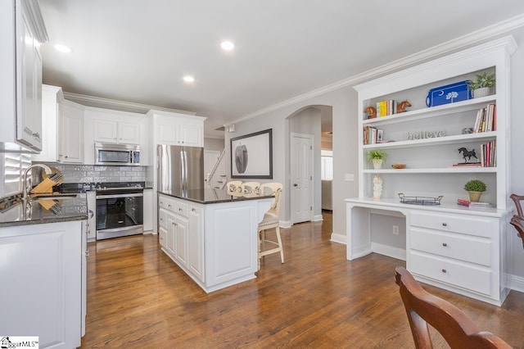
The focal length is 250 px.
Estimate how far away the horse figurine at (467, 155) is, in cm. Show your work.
Endpoints: (458, 152), (476, 152)
Actual size ~ 18.9 cm
Size in pixels = 476 - 458 = 18 px
Distance from the camera = focal length * actual size / size in pixels = 250 * 18.9 / 18 = 262.5 cm
